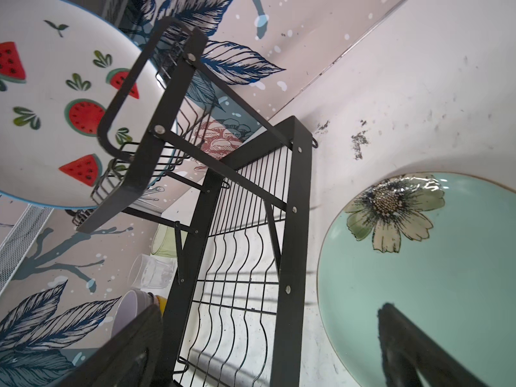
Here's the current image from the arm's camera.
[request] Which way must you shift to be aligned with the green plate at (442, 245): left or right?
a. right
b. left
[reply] a
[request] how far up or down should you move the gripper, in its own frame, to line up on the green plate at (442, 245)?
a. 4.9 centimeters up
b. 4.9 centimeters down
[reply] b
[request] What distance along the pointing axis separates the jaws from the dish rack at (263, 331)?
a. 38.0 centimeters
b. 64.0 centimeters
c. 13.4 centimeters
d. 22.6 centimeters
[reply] c
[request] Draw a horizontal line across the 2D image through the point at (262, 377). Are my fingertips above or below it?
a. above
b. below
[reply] a
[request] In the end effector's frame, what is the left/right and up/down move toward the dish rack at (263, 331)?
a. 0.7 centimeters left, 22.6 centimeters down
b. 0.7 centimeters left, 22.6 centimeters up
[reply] a
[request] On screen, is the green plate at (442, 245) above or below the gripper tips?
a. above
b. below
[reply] a
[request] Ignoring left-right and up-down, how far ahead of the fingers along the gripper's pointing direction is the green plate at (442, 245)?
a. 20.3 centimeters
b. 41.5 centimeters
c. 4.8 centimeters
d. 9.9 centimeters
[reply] d
